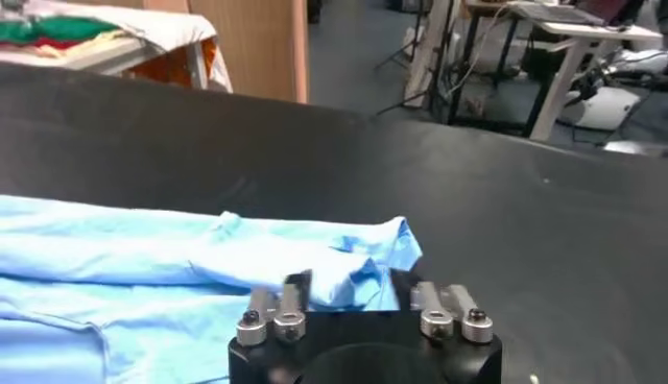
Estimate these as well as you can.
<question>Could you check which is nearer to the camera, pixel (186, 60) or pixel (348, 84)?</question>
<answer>pixel (186, 60)</answer>
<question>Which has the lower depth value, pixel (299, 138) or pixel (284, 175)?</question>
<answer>pixel (284, 175)</answer>
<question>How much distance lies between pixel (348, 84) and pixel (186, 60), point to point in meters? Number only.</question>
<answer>1.922</answer>
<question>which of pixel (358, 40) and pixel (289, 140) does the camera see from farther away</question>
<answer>pixel (358, 40)</answer>
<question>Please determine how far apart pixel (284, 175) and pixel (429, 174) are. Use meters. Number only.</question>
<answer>0.183</answer>
